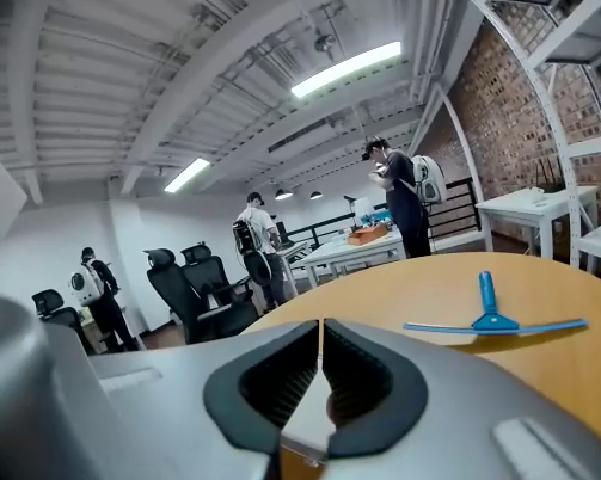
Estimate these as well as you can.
<question>In this photo, does the point at (263, 130) lie less than 140cm from the point the shot was taken from?</question>
<answer>no</answer>
<question>Estimate the distance between the camera and the point at (391, 228). Measure in centimeters.</question>
<answer>roughly 135cm</answer>
<question>The point at (382, 154) — depth? Measure in centimeters.</question>
<answer>roughly 121cm</answer>
<question>Checking: how far is the point at (376, 140) from my camera right now? Measure in centimeters.</question>
<answer>roughly 121cm</answer>
<question>Is the point at (210, 283) nearer the camera than the point at (311, 109), or is it the reverse?</question>
<answer>the point at (210, 283)</answer>
